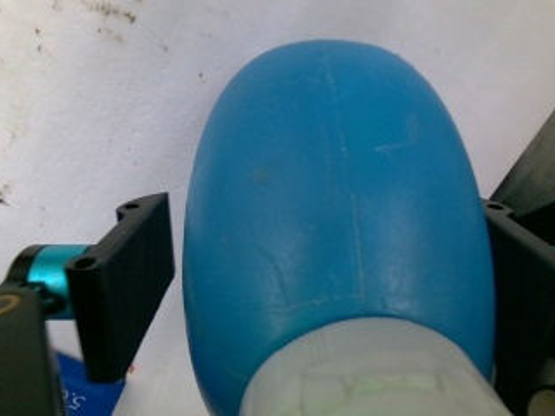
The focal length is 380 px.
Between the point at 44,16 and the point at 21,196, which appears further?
the point at 21,196

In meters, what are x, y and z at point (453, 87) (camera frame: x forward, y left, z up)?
(0.207, -0.097, 0.066)

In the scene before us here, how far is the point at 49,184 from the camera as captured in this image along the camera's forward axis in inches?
8.51

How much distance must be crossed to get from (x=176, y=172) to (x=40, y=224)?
8.9 centimetres

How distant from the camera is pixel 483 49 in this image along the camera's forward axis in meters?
0.20

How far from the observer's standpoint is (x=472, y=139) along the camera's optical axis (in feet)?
0.71

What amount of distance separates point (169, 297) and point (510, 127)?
23.0 cm

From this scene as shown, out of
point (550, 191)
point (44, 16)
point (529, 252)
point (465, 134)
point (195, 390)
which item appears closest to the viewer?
point (529, 252)

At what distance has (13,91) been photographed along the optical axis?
0.655 feet

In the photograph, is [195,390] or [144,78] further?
[195,390]

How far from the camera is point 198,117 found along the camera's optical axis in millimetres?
208

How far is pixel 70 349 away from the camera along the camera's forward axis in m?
0.25

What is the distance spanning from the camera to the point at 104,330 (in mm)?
74

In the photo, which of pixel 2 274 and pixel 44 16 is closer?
pixel 44 16

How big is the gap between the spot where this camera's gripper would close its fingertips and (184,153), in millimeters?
124

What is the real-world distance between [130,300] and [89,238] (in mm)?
166

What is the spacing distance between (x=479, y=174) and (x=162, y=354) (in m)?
0.23

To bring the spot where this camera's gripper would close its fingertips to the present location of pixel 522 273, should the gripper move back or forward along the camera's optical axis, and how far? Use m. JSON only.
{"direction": "back", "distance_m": 0.036}

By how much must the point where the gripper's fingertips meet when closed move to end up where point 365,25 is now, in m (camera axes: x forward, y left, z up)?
(0.082, -0.037, 0.103)

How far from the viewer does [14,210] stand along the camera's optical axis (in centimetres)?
22.0

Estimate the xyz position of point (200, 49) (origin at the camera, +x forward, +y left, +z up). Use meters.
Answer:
(0.197, 0.041, 0.083)

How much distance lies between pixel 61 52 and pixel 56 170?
64 millimetres

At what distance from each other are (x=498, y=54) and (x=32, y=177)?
269mm

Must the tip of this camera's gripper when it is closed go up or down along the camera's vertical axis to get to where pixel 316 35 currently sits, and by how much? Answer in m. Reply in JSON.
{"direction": "up", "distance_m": 0.098}

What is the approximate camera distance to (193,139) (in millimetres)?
212

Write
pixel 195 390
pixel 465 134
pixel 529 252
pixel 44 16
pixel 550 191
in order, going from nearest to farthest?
pixel 529 252, pixel 44 16, pixel 465 134, pixel 195 390, pixel 550 191

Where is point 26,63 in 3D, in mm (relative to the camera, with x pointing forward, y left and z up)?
(196, 132, 76)
